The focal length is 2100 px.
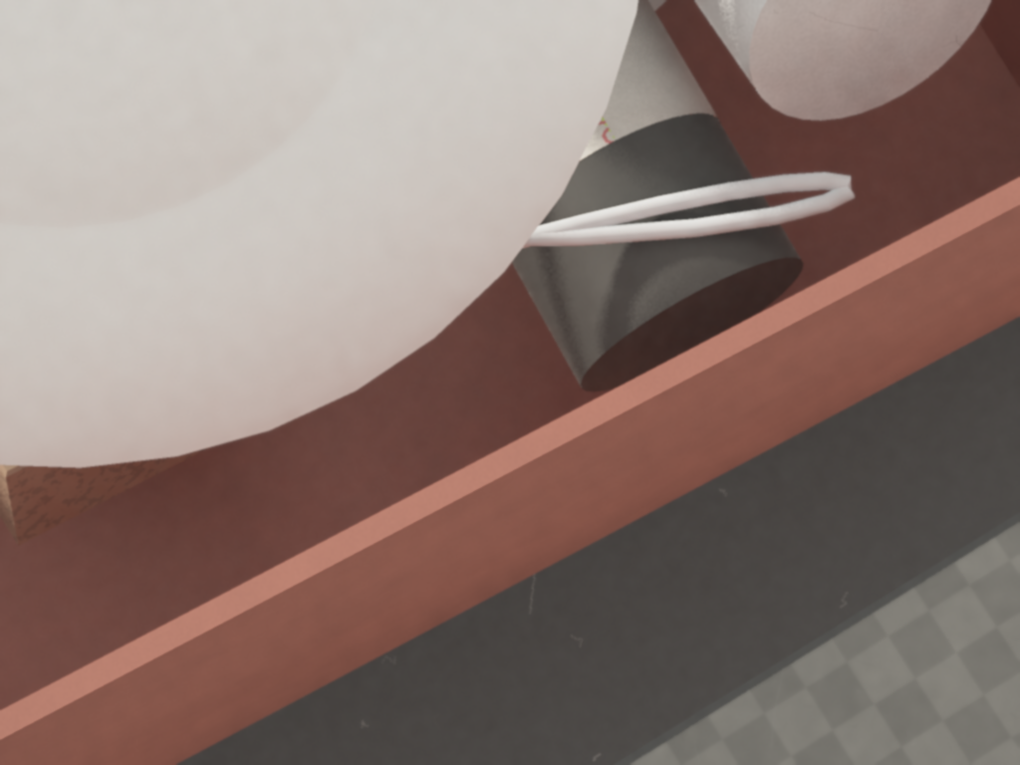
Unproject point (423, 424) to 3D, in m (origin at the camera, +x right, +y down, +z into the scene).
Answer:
(-0.023, 0.011, 0.561)

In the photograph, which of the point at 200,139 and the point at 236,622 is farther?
the point at 200,139

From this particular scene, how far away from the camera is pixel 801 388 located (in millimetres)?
485

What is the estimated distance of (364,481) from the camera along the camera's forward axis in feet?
1.83

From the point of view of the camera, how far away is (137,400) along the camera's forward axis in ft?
1.50

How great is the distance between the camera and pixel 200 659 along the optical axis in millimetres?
409

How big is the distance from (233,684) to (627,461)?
10.0 cm

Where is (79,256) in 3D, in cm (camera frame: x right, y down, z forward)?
(-9.2, -2.7, 45.0)

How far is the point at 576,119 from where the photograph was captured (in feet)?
1.44

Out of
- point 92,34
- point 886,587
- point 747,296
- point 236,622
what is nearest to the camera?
point 236,622

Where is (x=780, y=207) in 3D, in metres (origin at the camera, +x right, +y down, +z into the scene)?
(0.061, -0.039, 0.472)

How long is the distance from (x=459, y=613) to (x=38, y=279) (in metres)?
0.16

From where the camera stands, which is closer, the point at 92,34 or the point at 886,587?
the point at 92,34

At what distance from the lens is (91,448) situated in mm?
458

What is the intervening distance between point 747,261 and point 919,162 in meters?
0.12

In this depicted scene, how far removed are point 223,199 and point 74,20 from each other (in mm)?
49

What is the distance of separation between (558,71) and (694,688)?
187mm

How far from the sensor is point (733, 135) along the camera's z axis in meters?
0.58

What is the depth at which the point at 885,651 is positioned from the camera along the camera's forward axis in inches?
54.53

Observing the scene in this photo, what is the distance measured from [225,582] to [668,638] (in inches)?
4.61

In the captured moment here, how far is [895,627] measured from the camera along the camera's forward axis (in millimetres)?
1389

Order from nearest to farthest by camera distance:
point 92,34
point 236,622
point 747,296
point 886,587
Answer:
point 236,622
point 92,34
point 747,296
point 886,587
